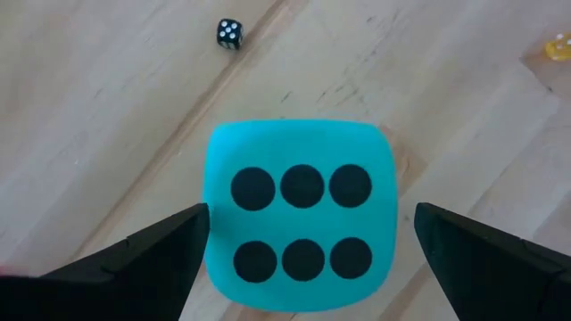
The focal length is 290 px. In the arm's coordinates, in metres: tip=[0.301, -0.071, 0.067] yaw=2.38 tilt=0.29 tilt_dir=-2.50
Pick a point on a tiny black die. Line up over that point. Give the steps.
Tiny black die: at (230, 29)
Spot straight below the gripper: (314, 212)
Offset right in the image ≈ -0.041 m
Offset up in the image ≈ 0.094 m
Image right, in the arm's axes = (cos(yaw), sin(yaw)) = (cos(2.38), sin(2.38)) = (-0.724, 0.690)
Image up, in the arm's axes = (-sin(yaw), cos(yaw)) = (-0.690, -0.724)
Move = offset right × image right + offset up × image up = -0.041 × (-0.724, 0.690) + 0.094 × (-0.690, -0.724) = (-0.035, -0.096) m
Target = tip + move = (0.301, -0.071) + (-0.035, -0.096) = (0.266, -0.167) m
Length of the move = √((-0.035)² + (-0.096)²) = 0.102 m
Lined up before moving (within 0.02 m)? 0.102 ≥ 0.02, so no
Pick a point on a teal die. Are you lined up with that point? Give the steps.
Teal die: at (300, 174)
Spot straight below the gripper: (314, 212)
Offset right in the image ≈ -0.005 m
Offset up in the image ≈ 0.014 m
Image right, in the arm's axes = (cos(yaw), sin(yaw)) = (cos(2.38), sin(2.38)) = (-0.724, 0.690)
Image up, in the arm's axes = (-sin(yaw), cos(yaw)) = (-0.690, -0.724)
Move = offset right × image right + offset up × image up = -0.005 × (-0.724, 0.690) + 0.014 × (-0.690, -0.724) = (-0.006, -0.014) m
Target = tip + move = (0.301, -0.071) + (-0.006, -0.014) = (0.295, -0.085) m
Length of the move = √((-0.006)² + (-0.014)²) = 0.015 m
Lined up (within 0.02 m)? 0.015 < 0.02, so yes
